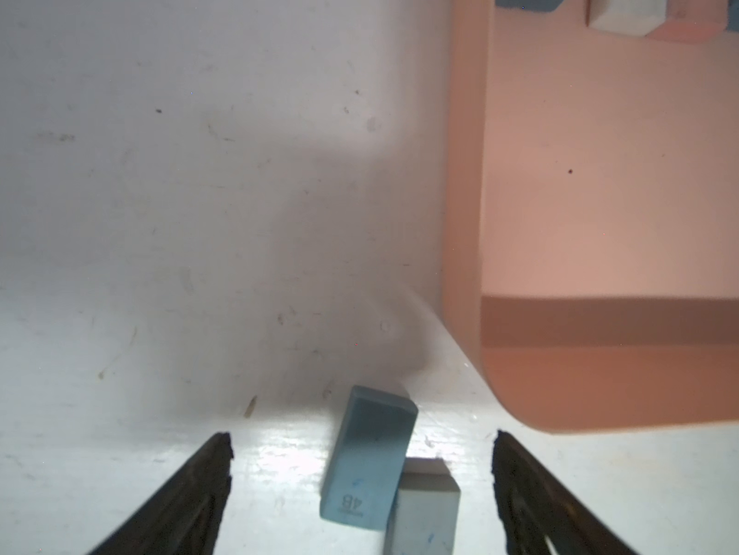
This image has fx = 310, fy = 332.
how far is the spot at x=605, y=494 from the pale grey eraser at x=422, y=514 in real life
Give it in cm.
That's roughly 8.6 cm.
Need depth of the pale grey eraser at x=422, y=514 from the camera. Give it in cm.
Its depth is about 12.0 cm.
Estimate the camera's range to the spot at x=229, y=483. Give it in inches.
It's about 3.8 in away.
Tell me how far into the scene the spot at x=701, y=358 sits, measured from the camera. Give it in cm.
I'd say 13.1 cm.
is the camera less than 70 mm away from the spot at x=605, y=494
no
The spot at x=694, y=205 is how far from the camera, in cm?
The depth is 13.2 cm.
